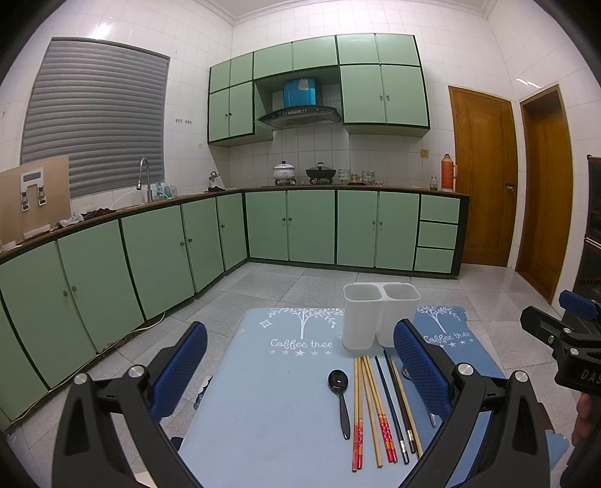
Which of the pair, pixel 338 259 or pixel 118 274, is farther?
pixel 338 259

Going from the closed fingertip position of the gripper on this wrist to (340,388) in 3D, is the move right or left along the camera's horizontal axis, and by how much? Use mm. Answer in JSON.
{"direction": "right", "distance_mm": 68}

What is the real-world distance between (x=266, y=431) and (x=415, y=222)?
1.92 metres

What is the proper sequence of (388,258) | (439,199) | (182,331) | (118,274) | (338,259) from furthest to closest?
1. (338,259)
2. (388,258)
3. (439,199)
4. (182,331)
5. (118,274)

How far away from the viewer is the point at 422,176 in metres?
2.09

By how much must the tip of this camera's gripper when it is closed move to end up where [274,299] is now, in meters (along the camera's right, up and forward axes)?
(-0.193, -0.294, 1.546)

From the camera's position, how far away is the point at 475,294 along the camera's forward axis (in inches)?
59.71

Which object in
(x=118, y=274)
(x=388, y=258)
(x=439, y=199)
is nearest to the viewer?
(x=118, y=274)

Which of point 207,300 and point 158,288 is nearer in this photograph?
point 158,288

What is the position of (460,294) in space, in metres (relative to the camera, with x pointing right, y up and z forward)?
(1.323, -0.326, 1.548)

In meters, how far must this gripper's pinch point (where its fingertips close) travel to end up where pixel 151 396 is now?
0.09

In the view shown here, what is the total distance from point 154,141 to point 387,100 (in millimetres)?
2146

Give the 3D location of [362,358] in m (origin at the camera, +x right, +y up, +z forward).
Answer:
(0.123, -0.205, 0.414)

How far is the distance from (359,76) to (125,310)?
2594mm

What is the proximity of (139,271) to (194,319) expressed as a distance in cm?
49.3

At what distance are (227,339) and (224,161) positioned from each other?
2267 millimetres

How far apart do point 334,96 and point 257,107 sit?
855mm

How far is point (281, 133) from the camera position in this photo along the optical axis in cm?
244.5

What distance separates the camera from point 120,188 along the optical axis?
1.40 metres

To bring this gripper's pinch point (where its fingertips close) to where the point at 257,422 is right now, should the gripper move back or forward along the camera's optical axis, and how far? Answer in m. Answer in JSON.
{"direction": "forward", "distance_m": 0.149}

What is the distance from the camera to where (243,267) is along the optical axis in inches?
90.68

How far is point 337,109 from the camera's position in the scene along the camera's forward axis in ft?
6.56

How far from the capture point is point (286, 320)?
0.56 meters

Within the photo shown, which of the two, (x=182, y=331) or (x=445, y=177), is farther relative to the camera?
(x=445, y=177)

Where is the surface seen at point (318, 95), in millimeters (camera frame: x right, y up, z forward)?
(190, 1701, 2017)

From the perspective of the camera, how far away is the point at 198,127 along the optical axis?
2.12 metres

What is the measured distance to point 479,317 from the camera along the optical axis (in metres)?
1.22
